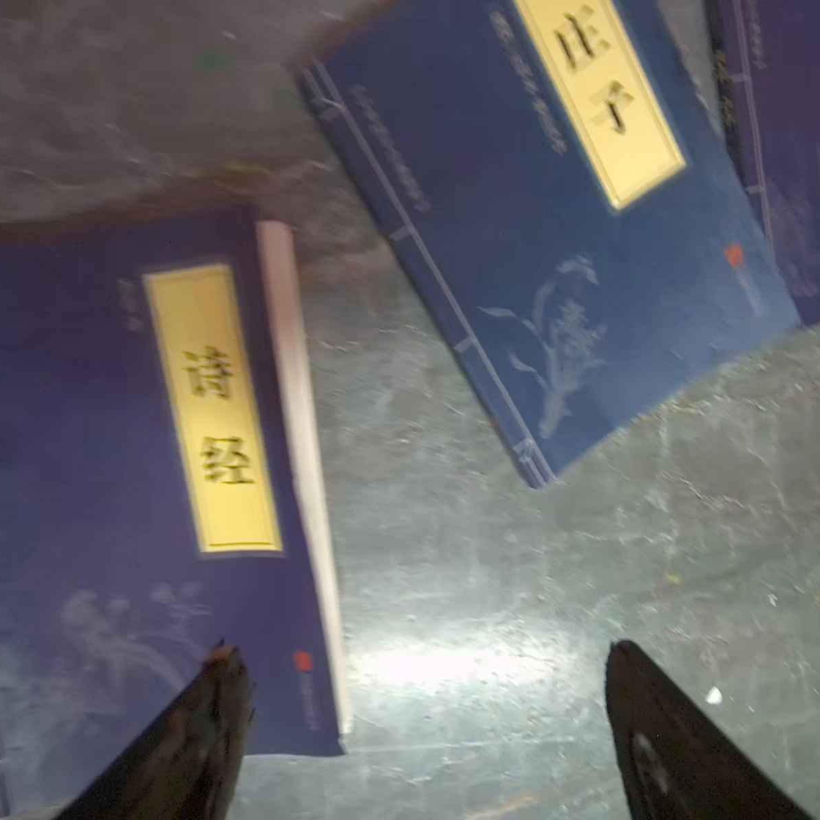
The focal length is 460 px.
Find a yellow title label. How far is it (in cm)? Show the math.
Position in the image: (577, 29)
Edge pixels: (564, 106), (642, 69)
Apparent size = √((642 − 564)² + (106 − 69)²) = 86 px
Actual size ≈ 3.2 cm
Distance from the camera = focal length × actual size / apparent size = 460 × 3.2 / 86 = 17.1 cm
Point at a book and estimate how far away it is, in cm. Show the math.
Position in the image: (517, 124)
Edge pixels: (410, 277), (704, 107)
Apparent size = √((704 − 410)² + (277 − 107)²) = 340 px
Actual size ≈ 13.2 cm
Distance from the camera = focal length × actual size / apparent size = 460 × 13.2 / 340 = 17.9 cm
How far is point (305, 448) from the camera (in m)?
0.157
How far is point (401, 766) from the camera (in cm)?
21.2
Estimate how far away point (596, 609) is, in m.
0.231
